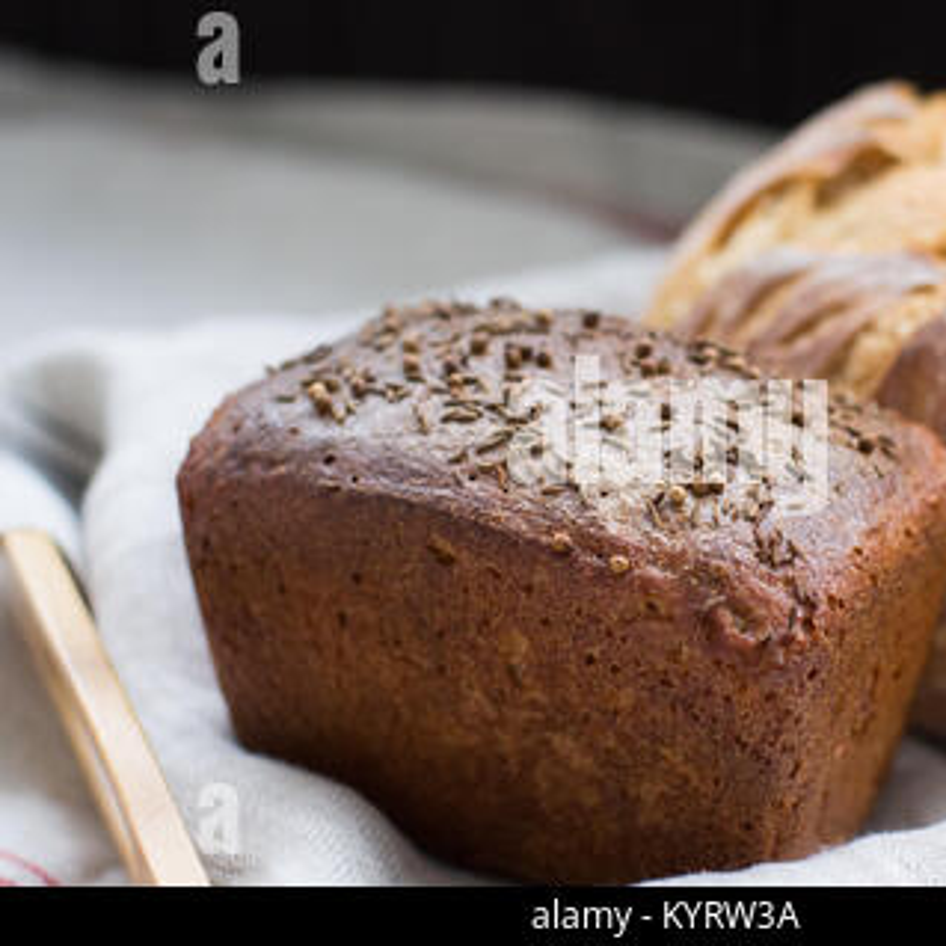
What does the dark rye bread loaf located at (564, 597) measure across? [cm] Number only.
11.9
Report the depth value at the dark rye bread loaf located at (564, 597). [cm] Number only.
49.6
